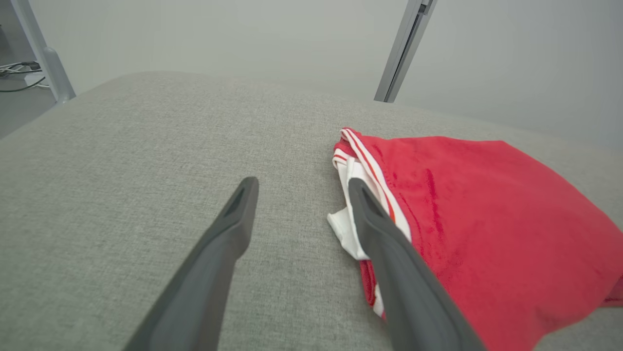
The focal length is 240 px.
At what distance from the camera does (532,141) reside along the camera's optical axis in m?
0.341

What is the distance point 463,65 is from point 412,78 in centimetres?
12.7

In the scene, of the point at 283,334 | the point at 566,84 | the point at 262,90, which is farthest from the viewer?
the point at 566,84

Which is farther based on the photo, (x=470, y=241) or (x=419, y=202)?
(x=419, y=202)

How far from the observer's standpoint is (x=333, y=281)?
0.480 ft

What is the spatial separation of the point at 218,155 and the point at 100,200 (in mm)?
91

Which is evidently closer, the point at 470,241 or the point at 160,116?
the point at 470,241

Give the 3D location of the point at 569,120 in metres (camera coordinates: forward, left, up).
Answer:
(0.666, -0.762, 0.143)

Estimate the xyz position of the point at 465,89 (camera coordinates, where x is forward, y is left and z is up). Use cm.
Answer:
(65.6, -43.1, 22.2)

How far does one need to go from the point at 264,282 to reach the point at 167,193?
10.1 cm

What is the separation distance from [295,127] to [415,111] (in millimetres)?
215

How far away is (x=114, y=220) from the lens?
0.157m

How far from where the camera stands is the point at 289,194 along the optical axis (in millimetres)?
192

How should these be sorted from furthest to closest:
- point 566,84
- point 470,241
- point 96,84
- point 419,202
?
point 96,84, point 566,84, point 419,202, point 470,241

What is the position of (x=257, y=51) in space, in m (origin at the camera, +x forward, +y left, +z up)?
(0.625, 0.140, 0.309)

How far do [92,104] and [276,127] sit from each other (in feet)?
0.733

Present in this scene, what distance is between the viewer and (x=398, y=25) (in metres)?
0.566

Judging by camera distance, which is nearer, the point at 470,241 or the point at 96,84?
the point at 470,241

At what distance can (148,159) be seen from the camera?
20.4 cm

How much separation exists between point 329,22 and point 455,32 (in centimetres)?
31.2

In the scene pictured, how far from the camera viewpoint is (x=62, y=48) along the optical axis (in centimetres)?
65.3

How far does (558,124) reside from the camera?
67.9 centimetres

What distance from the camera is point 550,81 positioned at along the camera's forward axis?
2.007 ft
